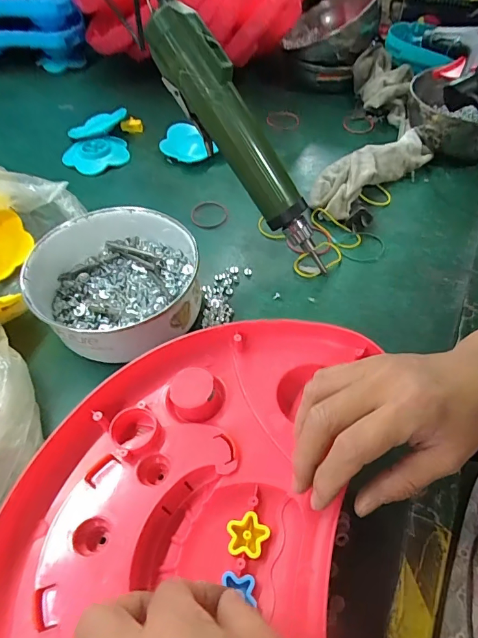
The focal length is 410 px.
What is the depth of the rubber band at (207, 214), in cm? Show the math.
Edge pixels: (190, 215), (228, 215)
True size across the line of sight ≈ 4.3 cm
Apparent size = 228 - 190 = 38 px
Depth = focal length · true size / apparent size = 410 · 4.3 / 38 = 46.4 cm
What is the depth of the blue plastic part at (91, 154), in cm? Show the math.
Edge pixels: (63, 163), (128, 150)
True size across the line of sight ≈ 8.5 cm
Apparent size = √((128 - 63)² + (163 - 150)²) = 66 px
Depth = focal length · true size / apparent size = 410 · 8.5 / 66 = 52.8 cm
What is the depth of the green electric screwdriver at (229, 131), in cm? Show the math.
Edge pixels: (149, 21), (326, 272)
True size across the line of sight ≈ 27.7 cm
Apparent size = √((326 - 149)² + (272 - 21)²) = 307 px
Depth = focal length · true size / apparent size = 410 · 27.7 / 307 = 37.0 cm
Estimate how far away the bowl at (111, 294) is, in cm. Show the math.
Edge pixels: (20, 285), (200, 285)
True size across the line of sight ≈ 16.2 cm
Apparent size = 200 - 20 = 180 px
Depth = focal length · true size / apparent size = 410 · 16.2 / 180 = 36.9 cm
